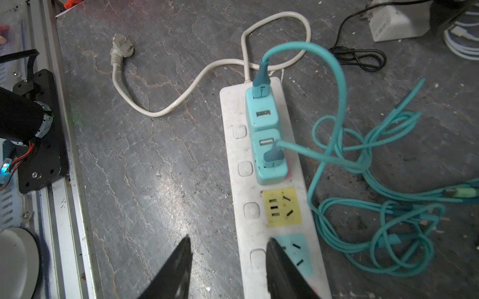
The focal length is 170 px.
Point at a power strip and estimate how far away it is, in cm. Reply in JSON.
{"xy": [272, 209], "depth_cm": 17.2}
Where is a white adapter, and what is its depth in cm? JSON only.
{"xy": [396, 22], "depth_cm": 20.9}
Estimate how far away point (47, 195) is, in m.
0.247
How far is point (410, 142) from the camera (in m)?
0.197
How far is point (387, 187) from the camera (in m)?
0.189
